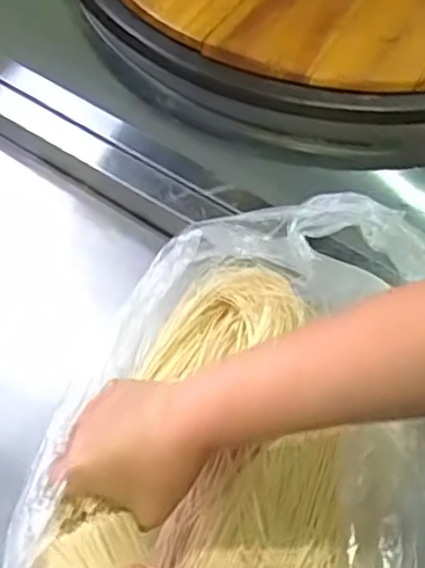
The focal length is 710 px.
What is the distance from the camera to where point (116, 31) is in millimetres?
822

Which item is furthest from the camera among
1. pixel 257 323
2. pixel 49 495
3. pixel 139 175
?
pixel 139 175

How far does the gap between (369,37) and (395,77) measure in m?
0.058

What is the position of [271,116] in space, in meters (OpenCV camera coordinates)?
(0.067, -0.190, 0.785)

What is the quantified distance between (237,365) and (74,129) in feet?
1.371

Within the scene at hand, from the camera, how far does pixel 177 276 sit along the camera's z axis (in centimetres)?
52.0

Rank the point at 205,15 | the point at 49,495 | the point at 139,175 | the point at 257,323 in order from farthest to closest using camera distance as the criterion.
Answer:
the point at 205,15, the point at 139,175, the point at 257,323, the point at 49,495

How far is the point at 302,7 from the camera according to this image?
0.770m

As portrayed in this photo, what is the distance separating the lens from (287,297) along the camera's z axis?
20.64 inches

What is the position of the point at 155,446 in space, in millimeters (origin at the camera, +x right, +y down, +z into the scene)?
(-32, 94, 430)

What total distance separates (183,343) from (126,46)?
0.433 m

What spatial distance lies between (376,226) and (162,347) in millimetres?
181

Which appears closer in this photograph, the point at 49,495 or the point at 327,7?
the point at 49,495

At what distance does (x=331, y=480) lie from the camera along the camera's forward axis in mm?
546

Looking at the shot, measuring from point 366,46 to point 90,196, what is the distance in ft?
1.124

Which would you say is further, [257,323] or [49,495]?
[257,323]

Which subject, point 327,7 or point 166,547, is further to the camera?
point 327,7

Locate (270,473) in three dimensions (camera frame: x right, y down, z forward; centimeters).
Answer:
(4.6, 14.4, 55.1)

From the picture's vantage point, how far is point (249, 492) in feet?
1.807

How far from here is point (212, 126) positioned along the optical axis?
2.682ft

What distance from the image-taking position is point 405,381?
38.6 cm

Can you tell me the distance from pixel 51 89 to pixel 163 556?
0.486 meters

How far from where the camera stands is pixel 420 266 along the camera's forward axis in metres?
0.501
